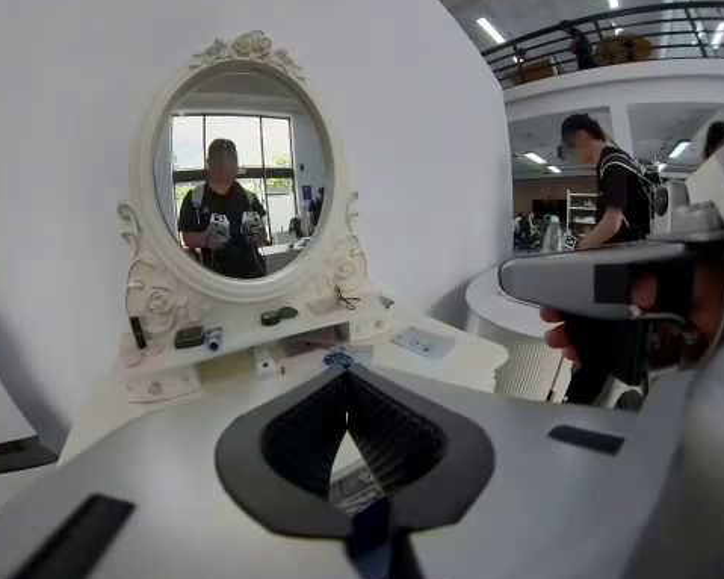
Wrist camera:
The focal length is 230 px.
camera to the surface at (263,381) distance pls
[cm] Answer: Estimated at 46.5 centimetres.
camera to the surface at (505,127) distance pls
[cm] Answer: Estimated at 126.7 centimetres.
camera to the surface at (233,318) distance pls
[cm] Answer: Estimated at 52.2 centimetres.
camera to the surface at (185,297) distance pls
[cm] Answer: Estimated at 44.7 centimetres.
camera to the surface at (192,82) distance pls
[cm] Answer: Estimated at 31.3 centimetres.
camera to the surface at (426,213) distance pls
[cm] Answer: Estimated at 86.4 centimetres.
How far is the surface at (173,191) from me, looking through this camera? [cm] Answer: Maybe 38.9 centimetres.
